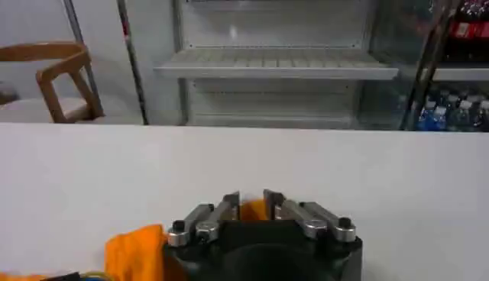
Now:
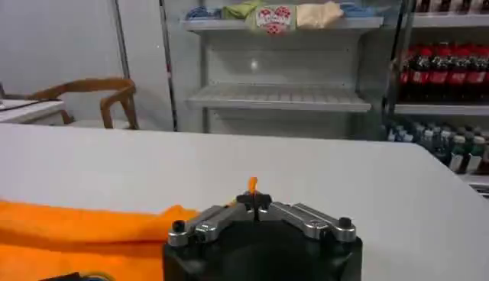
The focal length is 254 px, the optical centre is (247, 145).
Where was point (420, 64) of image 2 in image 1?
[469, 12]
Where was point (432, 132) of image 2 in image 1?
[470, 103]
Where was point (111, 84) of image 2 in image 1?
[55, 50]
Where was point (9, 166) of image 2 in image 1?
out of view
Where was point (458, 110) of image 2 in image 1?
out of view
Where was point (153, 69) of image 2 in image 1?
[113, 30]
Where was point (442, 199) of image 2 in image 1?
out of view
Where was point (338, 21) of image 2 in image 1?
out of view
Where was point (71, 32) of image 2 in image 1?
out of view
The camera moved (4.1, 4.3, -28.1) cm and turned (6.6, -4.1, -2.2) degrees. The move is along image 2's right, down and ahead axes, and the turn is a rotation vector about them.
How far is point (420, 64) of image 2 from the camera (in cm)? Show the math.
Match in image 1: (469, 12)
Lens distortion: small
Without the rotation = (469, 12) rotated by (-6.6, 4.1, 2.2) degrees = (495, 49)
Parallax in x = 495 - 420 = 75 px
Pixels from centre = 495 - 247 = 248 px
Depth = (focal length * move right - pixels from centre * move ahead) / parallax = (254 * 4.1 - 248 * (-28.1)) / 75 = (1041.4 - (-6968.8)) / 75 = 8010.2 / 75 = 106.8 cm
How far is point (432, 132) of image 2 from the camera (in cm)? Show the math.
Match in image 1: (470, 103)
Lens distortion: small
Without the rotation = (470, 103) rotated by (-6.6, 4.1, 2.2) degrees = (503, 140)
Parallax in x = 503 - 432 = 71 px
Pixels from centre = 503 - 247 = 256 px
Depth = (focal length * move right - pixels from centre * move ahead) / parallax = (254 * 4.1 - 256 * (-28.1)) / 71 = (1041.4 - (-7193.6)) / 71 = 8235 / 71 = 116.0 cm
